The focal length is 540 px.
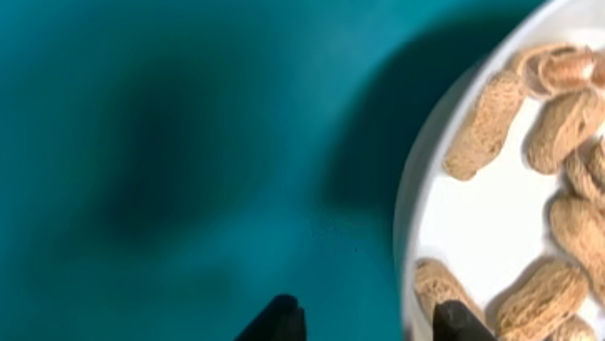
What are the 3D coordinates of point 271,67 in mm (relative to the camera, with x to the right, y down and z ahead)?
(-7, -24, 125)

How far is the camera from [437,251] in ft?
0.420

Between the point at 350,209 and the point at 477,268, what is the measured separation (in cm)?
3.4

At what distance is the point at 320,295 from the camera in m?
0.134

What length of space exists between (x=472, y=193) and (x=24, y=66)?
0.339ft

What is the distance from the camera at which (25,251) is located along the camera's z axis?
0.126m

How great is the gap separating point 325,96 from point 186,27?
34mm

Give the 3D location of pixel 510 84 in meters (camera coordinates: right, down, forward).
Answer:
(0.049, -0.020, 0.122)

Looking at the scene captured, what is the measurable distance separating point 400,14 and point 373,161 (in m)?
0.036

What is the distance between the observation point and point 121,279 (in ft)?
0.423

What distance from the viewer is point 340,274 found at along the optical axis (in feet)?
0.438

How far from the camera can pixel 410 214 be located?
0.400 ft

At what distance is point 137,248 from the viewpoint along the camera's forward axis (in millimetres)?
128

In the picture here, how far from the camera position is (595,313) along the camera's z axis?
13.5 cm

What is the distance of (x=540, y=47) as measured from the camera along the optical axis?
0.122 m

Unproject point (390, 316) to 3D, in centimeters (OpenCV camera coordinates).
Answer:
(2.2, 3.6, 13.6)

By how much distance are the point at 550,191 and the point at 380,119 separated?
4.7cm

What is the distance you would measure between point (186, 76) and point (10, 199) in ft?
0.148
